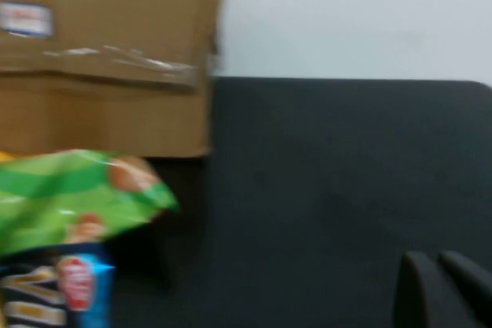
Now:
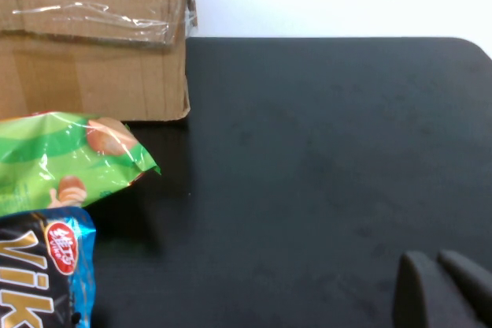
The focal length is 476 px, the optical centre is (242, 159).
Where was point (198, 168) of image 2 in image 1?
[214, 207]
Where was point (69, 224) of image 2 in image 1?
[86, 260]
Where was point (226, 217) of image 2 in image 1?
[239, 257]
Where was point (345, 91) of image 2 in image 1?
[363, 135]
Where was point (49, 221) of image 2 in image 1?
[66, 256]
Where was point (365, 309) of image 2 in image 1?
out of view
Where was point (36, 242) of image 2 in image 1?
[51, 277]
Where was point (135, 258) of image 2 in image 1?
[148, 295]
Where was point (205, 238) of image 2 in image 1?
[218, 278]
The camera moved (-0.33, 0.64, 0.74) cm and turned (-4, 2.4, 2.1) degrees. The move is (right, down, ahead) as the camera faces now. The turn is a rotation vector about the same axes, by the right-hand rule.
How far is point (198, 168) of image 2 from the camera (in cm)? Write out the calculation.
Same point in image 1: (214, 207)
Lens distortion: small
With the camera's turn undone = (214, 207) rotated by (4, -2.4, -2.1) degrees = (195, 175)
Shift in y = 175 - 168 = 7 px, too small to triangulate
Estimated depth ≈ 41.8 cm
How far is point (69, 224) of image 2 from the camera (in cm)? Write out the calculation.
Same point in image 1: (86, 260)
Lens distortion: small
With the camera's turn undone = (86, 260) rotated by (4, -2.4, -2.1) degrees = (69, 233)
Shift in y = 233 - 224 = 9 px, too small to triangulate
Estimated depth ≈ 31.0 cm
